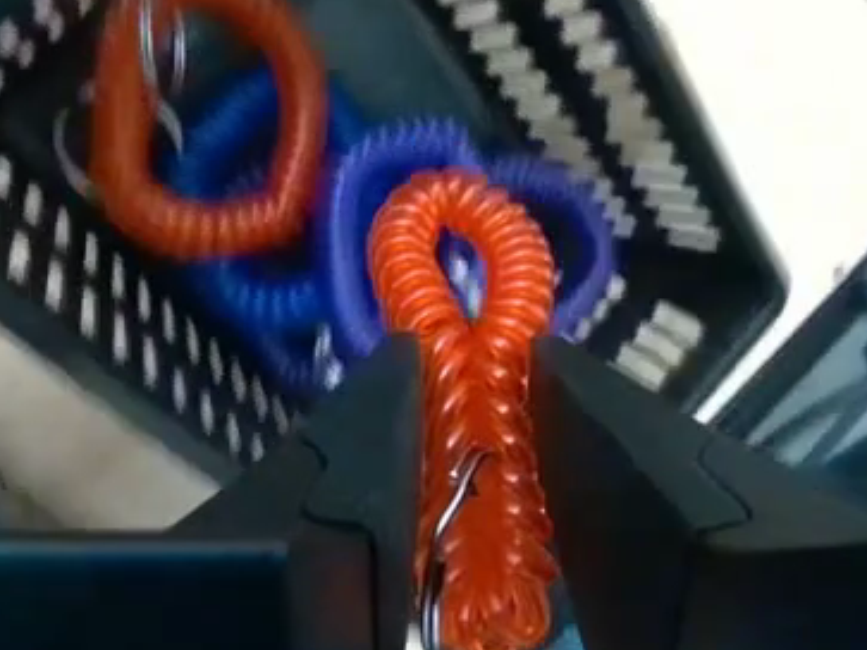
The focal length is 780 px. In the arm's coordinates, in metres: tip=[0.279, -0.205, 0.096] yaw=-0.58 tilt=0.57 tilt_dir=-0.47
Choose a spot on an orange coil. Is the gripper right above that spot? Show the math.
Orange coil: pixel (192, 230)
Going straight down, the gripper lands at: (298, 268)
Error right in the picture ~ -0.020 m
Error up in the picture ~ 0.010 m
Picture right, in the arm's axes = (cos(yaw), sin(yaw)) = (cos(-0.58), sin(-0.58)) = (0.836, -0.548)
Picture up, in the arm's axes = (-sin(yaw), cos(yaw)) = (0.548, 0.836)
Move = error right * picture right + error up * picture up = -0.020 * (0.836, -0.548) + 0.010 * (0.548, 0.836) = (-0.011, 0.019) m
New position = tip + move = (0.279, -0.205) + (-0.011, 0.019) = (0.268, -0.186) m
Distance to move = sqrt((-0.011)**2 + 0.019**2) = 0.022 m
Lined up (within 0.02 m)? 0.022 >= 0.02, so no
